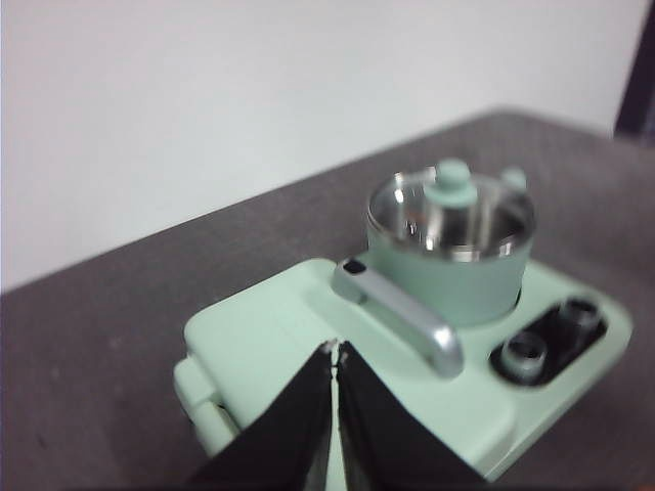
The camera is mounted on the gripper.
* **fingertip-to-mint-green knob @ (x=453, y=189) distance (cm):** 34
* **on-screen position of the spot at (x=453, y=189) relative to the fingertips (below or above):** above
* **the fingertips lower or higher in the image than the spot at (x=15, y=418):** higher
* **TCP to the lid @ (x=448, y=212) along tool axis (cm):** 32
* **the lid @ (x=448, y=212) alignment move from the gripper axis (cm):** 11 right, 5 down
